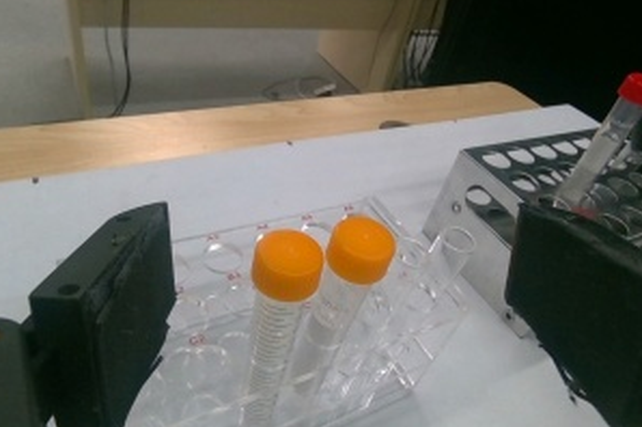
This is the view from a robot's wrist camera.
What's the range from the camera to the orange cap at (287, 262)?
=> It's roughly 13.5 centimetres from the lens.
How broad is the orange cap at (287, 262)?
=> My estimate is 2.0 centimetres.
